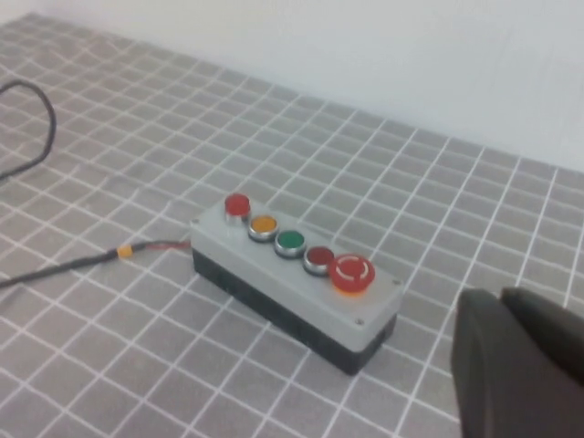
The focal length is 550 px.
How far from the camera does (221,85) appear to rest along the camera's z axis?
2.970 feet

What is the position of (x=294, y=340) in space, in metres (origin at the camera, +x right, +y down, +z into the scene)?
(0.009, 0.107, 0.511)

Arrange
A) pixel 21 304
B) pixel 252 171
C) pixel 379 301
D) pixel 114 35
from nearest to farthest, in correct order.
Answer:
pixel 379 301 < pixel 21 304 < pixel 252 171 < pixel 114 35

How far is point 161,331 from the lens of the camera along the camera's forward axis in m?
0.517

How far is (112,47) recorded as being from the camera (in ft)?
3.319

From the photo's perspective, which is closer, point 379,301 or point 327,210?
point 379,301

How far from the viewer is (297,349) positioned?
50.4 cm

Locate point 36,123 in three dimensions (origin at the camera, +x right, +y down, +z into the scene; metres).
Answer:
(-0.360, -0.148, 0.804)

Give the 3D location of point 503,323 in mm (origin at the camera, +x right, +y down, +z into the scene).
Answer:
(36, 16, 93)

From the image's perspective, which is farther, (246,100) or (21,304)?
(246,100)

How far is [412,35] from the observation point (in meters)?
0.742

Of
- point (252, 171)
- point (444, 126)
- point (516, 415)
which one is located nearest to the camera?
point (516, 415)

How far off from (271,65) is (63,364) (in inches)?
22.92

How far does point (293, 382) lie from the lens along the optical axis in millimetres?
477

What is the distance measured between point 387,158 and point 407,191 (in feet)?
0.247

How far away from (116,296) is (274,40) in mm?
501

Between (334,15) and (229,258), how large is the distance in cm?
44.3

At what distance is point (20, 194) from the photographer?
0.674 m

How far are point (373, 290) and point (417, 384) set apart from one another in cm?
9.1

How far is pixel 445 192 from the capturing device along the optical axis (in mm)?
692

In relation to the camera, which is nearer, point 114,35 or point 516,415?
point 516,415

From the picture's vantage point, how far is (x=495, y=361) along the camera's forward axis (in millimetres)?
79

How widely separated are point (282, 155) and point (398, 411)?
15.64 inches
